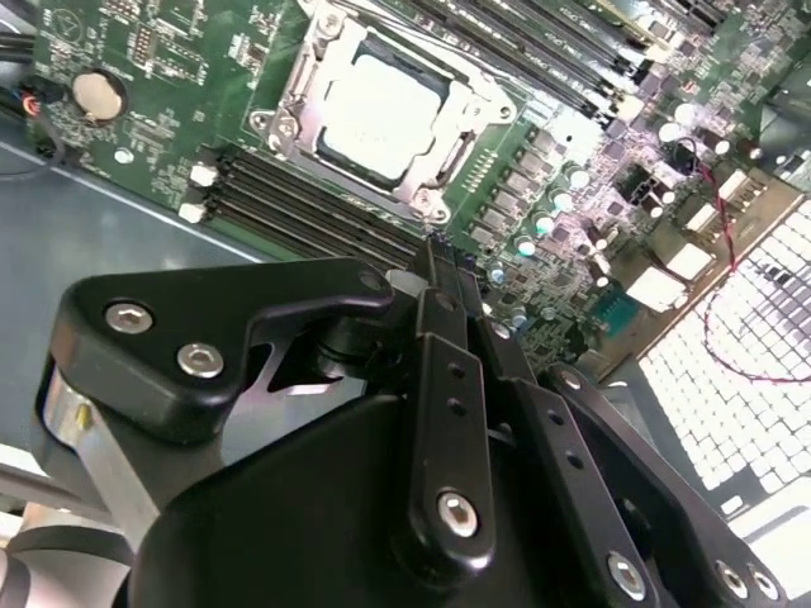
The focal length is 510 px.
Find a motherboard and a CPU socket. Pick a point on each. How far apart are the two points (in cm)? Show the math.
Motherboard: pixel (539, 132), depth ≈ 22.1 cm
CPU socket: pixel (384, 110), depth ≈ 21.4 cm
Offset across the image ≈ 6.8 cm
Depth offset = 22.1 − 21.4 = 0.7 cm
Distance = √(offset across the image² + depth offset²) = √(6.8² + 0.7²) = 6.8 cm
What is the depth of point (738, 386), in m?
0.193
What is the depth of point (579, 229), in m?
0.250
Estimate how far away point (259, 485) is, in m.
0.062
